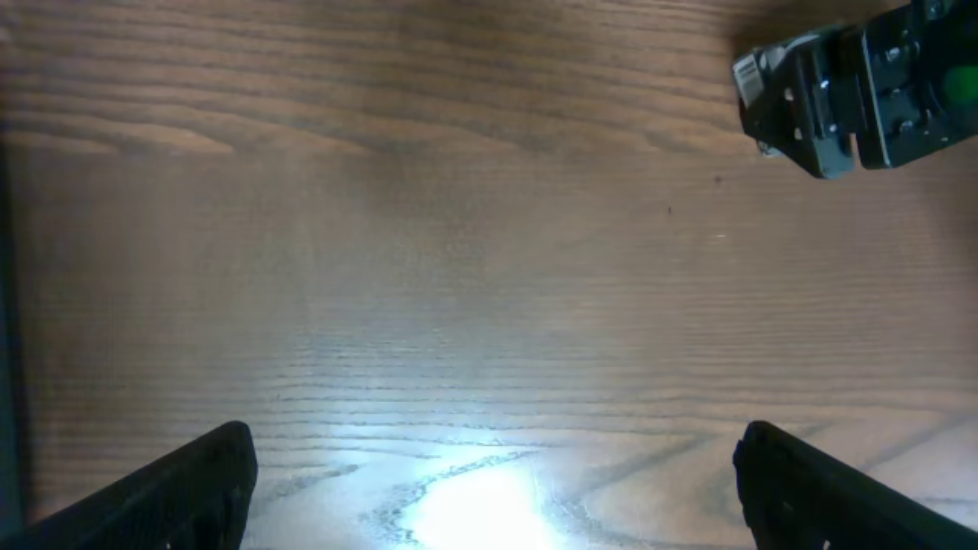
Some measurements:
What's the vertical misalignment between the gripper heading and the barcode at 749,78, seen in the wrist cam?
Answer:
up 4.9cm
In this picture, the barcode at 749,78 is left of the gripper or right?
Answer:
right
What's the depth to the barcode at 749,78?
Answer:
around 29.7cm
